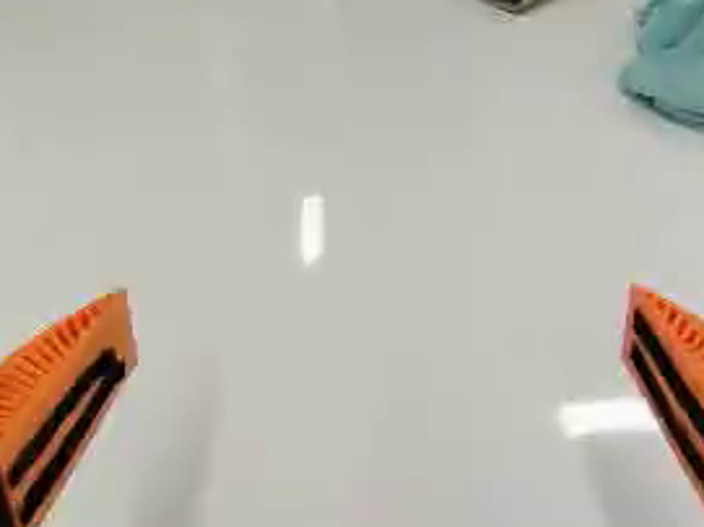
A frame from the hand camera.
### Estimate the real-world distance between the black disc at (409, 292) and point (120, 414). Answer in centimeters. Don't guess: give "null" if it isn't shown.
null

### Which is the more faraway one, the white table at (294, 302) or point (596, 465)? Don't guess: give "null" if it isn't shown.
the white table at (294, 302)

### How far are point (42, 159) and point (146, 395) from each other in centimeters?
18.8 cm

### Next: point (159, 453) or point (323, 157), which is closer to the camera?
point (159, 453)

